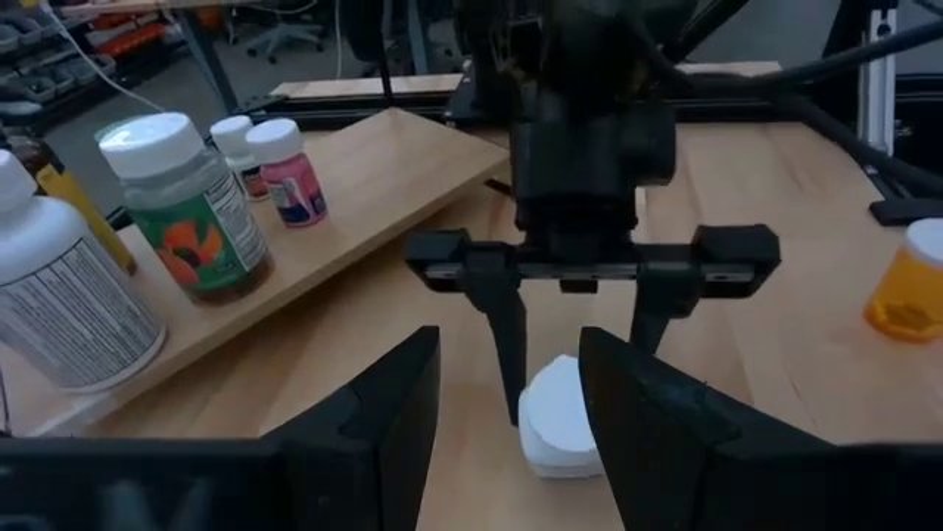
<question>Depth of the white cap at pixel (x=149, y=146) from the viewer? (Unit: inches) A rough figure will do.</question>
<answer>10</answer>
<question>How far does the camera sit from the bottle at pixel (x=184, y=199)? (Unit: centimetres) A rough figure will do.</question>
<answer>27</answer>
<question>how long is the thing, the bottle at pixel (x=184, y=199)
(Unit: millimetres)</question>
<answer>121</answer>
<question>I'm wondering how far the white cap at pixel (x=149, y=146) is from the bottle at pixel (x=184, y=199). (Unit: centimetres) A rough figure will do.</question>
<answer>3</answer>
